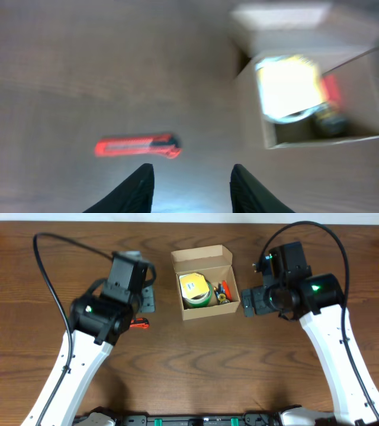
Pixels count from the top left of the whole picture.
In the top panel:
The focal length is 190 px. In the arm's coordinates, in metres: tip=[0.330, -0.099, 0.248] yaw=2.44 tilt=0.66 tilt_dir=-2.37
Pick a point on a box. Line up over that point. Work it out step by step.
Box: at (308, 136)
Where the gripper would land: (178, 154)
Offset right in the picture ≈ 0.250 m
Offset up in the picture ≈ 0.036 m
Picture right, in the arm's axes = (cos(yaw), sin(yaw)) = (cos(2.44), sin(2.44)) = (-0.764, 0.645)
Picture up, in the arm's axes = (-sin(yaw), cos(yaw)) = (-0.645, -0.764)
Move = offset right × picture right + offset up × picture up = 0.250 × (-0.764, 0.645) + 0.036 × (-0.645, -0.764) = (-0.214, 0.134) m
New position = tip + move = (0.330, -0.099) + (-0.214, 0.134) = (0.116, 0.035) m
Distance to move = √((-0.214)² + 0.134²) = 0.252 m
Lined up before the move (within 0.02 m)? 0.252 ≥ 0.02, so no
